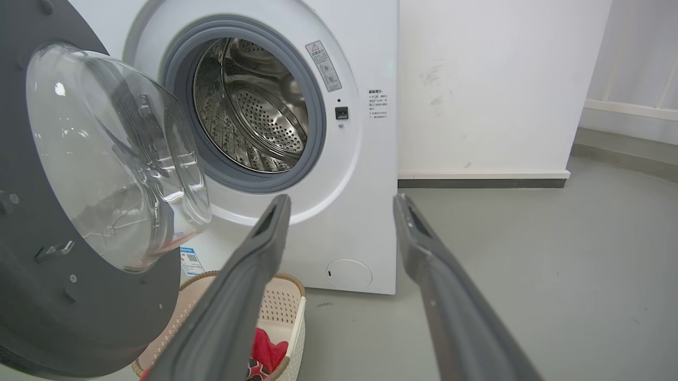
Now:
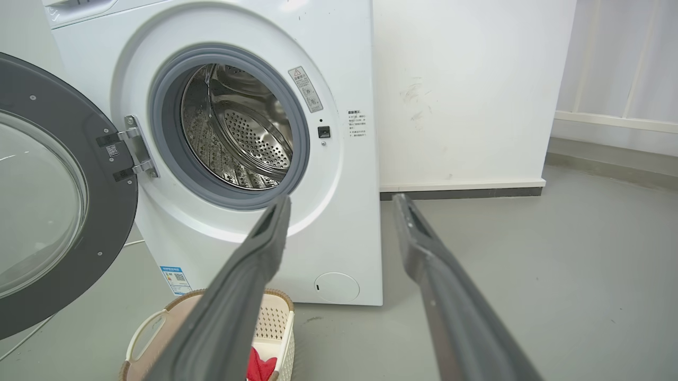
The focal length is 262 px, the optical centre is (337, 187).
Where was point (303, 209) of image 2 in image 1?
[316, 195]
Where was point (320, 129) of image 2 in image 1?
[337, 110]
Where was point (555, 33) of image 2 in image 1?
[592, 13]
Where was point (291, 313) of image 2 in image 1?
[303, 299]
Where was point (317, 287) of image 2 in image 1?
[328, 273]
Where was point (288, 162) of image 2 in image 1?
[302, 145]
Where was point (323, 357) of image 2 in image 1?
[333, 344]
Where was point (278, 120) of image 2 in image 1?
[292, 101]
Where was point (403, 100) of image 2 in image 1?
[423, 83]
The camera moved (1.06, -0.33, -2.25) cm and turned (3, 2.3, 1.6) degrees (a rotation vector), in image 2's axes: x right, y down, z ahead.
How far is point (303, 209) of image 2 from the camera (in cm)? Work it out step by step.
Match in image 1: (316, 195)
Lens distortion: small
Corrected for the turn = (316, 195) rotated by (-3, -2.3, -1.6) degrees = (306, 210)
Parallax in x = 306 - 303 = 3 px, too small to triangulate
Estimated depth ≈ 57.4 cm
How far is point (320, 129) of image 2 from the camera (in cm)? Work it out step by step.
Match in image 1: (337, 110)
Lens distortion: small
Corrected for the turn = (337, 110) rotated by (-3, -2.3, -1.6) degrees = (325, 125)
Parallax in x = 325 - 320 = 5 px, too small to triangulate
Estimated depth ≈ 48.8 cm
